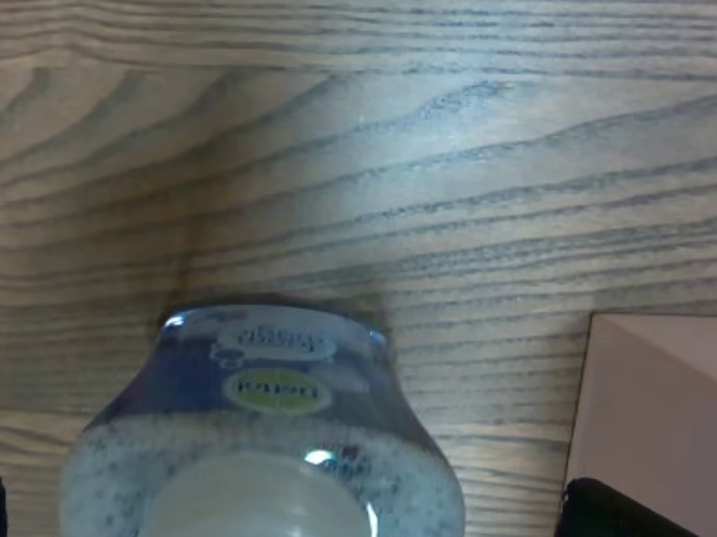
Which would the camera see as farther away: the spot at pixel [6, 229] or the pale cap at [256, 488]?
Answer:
the spot at pixel [6, 229]
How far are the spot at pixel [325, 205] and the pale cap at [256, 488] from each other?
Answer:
about 122 mm
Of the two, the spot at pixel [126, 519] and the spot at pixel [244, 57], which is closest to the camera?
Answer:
the spot at pixel [126, 519]
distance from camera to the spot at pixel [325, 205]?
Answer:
about 200 mm
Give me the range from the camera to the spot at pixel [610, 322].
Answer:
about 207 mm
